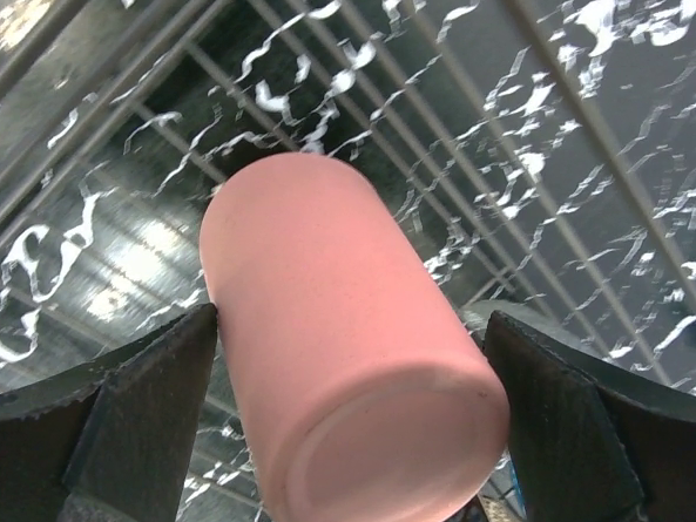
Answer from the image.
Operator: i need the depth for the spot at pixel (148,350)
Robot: 10.4 cm
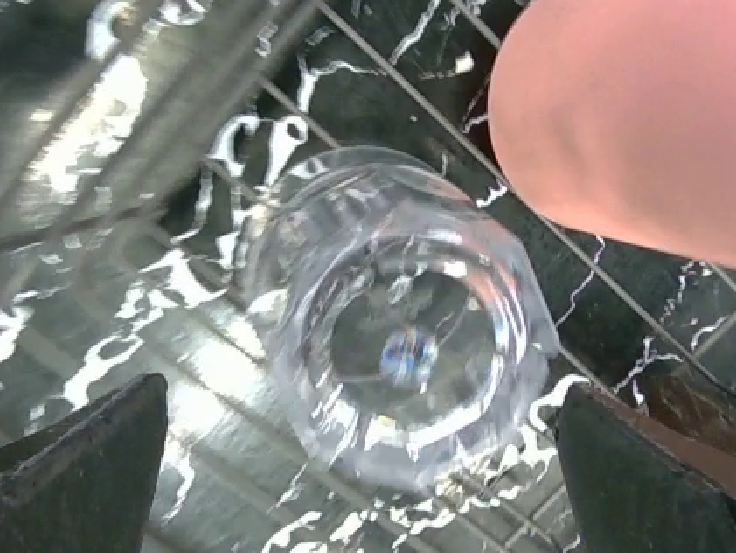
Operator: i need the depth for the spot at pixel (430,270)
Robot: 15.1 cm
